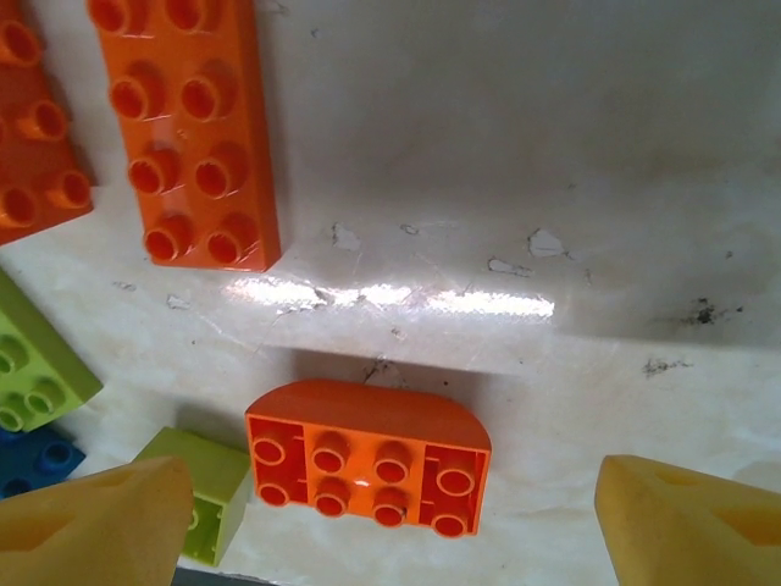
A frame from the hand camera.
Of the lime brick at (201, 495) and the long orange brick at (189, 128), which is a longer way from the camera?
The lime brick sits farther back.
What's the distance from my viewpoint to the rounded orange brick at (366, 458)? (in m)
0.123 m from the camera.
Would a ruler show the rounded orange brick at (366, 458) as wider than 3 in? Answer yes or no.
No
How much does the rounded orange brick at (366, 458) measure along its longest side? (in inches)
I'd guess 2.5 in.
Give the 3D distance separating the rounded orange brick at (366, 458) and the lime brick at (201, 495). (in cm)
About 5.2 cm, straight-line.
